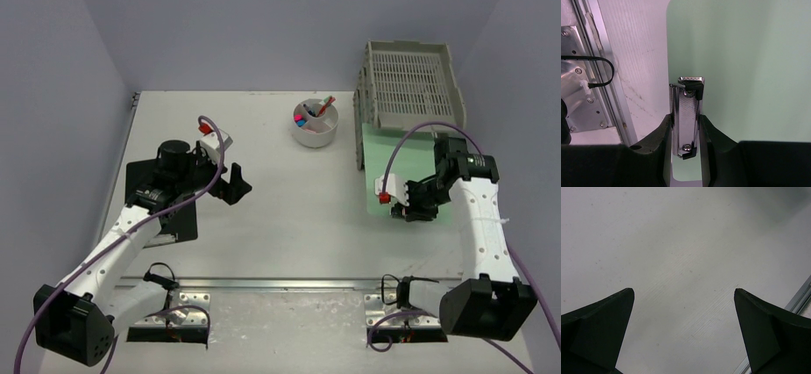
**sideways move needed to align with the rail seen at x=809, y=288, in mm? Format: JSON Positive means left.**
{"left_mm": -308}

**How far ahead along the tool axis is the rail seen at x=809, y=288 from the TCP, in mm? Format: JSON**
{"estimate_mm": 155}

